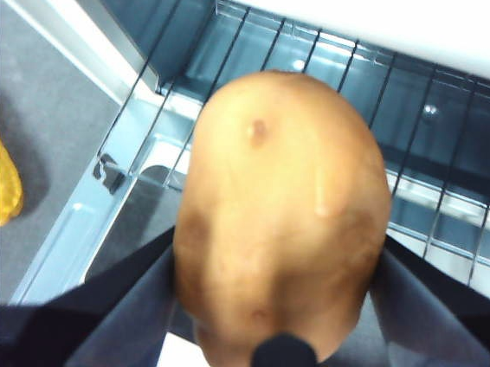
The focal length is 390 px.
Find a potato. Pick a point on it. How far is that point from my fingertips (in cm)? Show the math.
Where the fingertips would meet: at (279, 233), depth ≈ 13.4 cm
Potato: at (282, 215), depth ≈ 8.5 cm
Ahead = object depth − fingertip depth = 8.5 − 13.4 = -4.9 cm
Right of the fingertips ≈ 0.1 cm
Down from the fingertips ≈ -1.3 cm
Distance = √(ahead² + right² + down²) = √((-4.9)² + 0.1² + (-1.3)²) = 5.1 cm
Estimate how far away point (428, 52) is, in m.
0.09
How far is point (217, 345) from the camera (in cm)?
9.6
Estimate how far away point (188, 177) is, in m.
0.10
